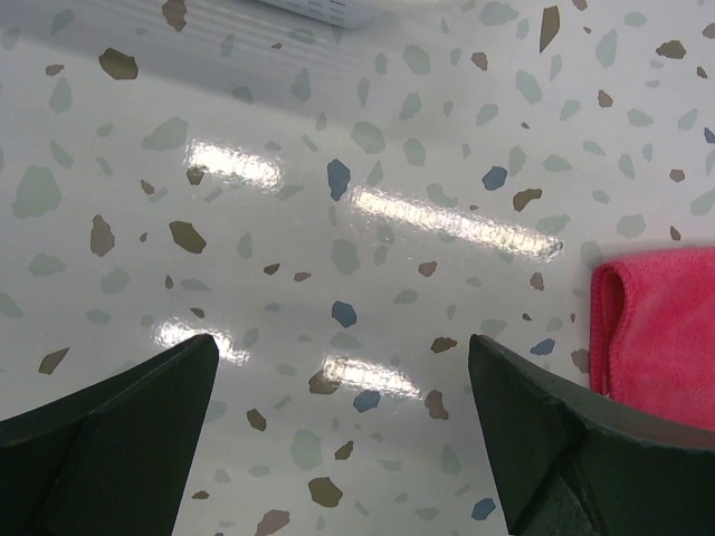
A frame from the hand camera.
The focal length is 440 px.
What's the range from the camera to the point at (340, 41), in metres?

0.231 metres

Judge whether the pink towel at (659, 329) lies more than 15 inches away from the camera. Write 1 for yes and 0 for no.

0

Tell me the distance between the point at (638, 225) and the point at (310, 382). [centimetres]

21.6 centimetres

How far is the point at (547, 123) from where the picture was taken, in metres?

0.249 metres

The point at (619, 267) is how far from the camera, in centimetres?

23.6 centimetres

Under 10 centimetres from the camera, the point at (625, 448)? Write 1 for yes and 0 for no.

1

